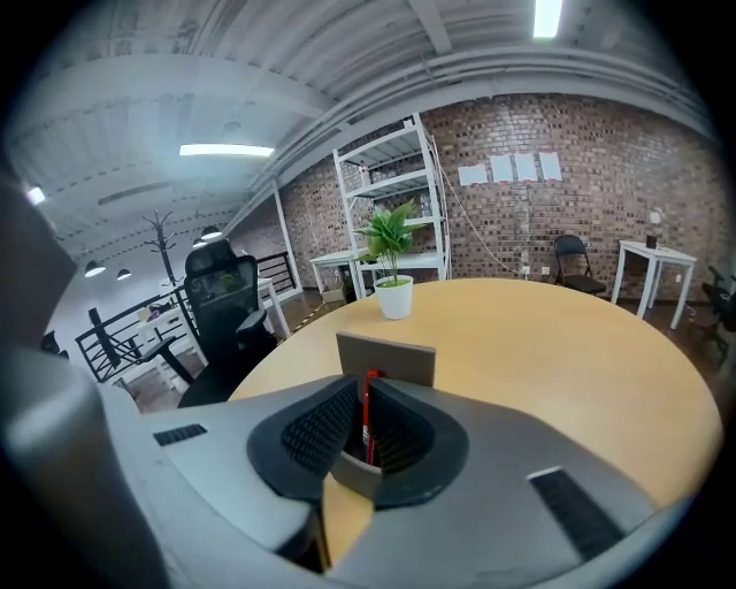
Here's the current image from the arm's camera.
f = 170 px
Query: Checking: how far is the plant pot @ x=393, y=296 from my camera right now?
Result: 431 millimetres
Query: Checking: how far is the grey pen holder @ x=386, y=358 from my camera right now?
Result: 114 millimetres
Query: Checking: how far is the point at x=370, y=358 from my camera right now?
Result: 119 millimetres
Query: Checking: how far is the point at x=431, y=176 from my camera right now?
Result: 1199 millimetres
Query: Checking: how far is the point at x=435, y=334 from my camera right now?
Result: 345 millimetres
Query: Checking: how far is the point at x=211, y=347 from my camera right now?
Result: 791 millimetres
Query: What depth would a depth sensor at the camera report for the point at x=420, y=183?
Result: 1541 millimetres
